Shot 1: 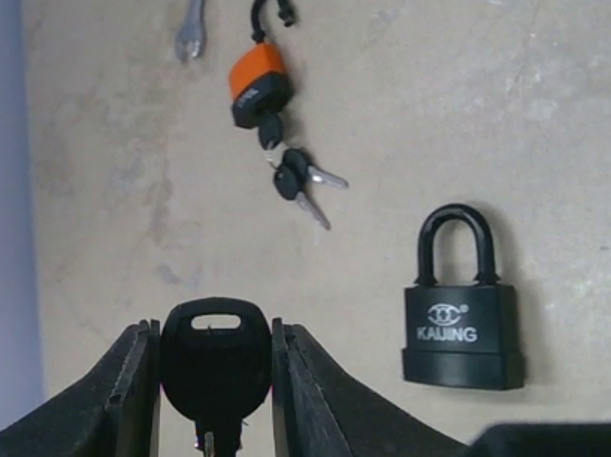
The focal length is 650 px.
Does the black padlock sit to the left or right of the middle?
right
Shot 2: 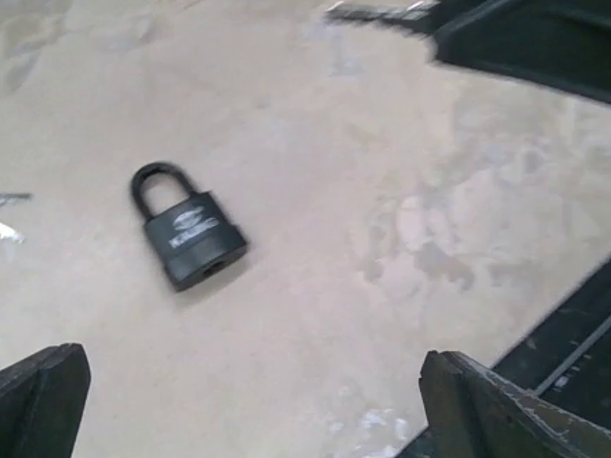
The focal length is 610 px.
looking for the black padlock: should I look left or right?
left
